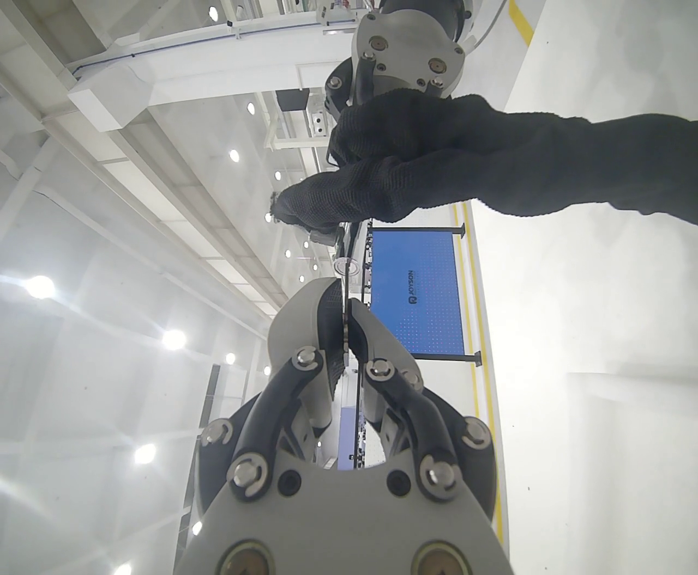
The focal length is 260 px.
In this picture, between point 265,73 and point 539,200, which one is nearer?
point 539,200

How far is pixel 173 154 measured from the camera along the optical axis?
3.018 meters

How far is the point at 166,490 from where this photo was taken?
3.074 meters

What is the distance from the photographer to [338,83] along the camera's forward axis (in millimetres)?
153

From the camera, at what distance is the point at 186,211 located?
3161 mm

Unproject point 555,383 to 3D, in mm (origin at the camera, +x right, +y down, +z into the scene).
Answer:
(274, 111, 319)

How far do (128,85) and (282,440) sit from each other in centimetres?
362.4

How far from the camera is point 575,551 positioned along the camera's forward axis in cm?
24.1

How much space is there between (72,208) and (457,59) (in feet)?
11.221

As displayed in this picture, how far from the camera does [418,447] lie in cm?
6.4

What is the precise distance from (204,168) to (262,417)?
429.8 centimetres

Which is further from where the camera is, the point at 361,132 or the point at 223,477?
the point at 361,132

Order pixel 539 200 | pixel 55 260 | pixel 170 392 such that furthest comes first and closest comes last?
pixel 170 392, pixel 55 260, pixel 539 200

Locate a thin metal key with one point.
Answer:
(344, 306)

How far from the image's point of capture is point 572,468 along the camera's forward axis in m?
0.271

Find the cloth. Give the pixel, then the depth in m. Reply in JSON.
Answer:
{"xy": [448, 159], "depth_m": 0.087}

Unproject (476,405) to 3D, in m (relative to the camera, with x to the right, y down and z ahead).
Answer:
(0.990, 0.806, 1.879)

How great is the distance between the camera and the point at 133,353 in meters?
2.809

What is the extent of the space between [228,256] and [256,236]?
812mm
